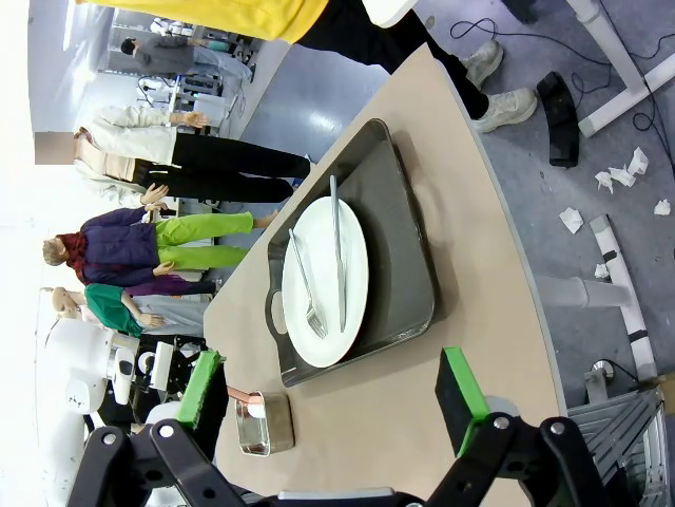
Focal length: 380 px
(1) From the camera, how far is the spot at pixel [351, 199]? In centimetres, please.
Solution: 55.9 centimetres.
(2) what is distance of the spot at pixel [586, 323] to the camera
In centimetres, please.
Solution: 104.1 centimetres.
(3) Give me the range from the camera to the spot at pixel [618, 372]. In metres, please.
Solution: 0.922 metres.
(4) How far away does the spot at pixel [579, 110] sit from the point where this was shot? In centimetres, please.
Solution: 105.2 centimetres.
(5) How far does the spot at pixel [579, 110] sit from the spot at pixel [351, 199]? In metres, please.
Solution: 1.034 metres.
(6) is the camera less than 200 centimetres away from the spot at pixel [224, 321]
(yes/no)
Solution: Yes.
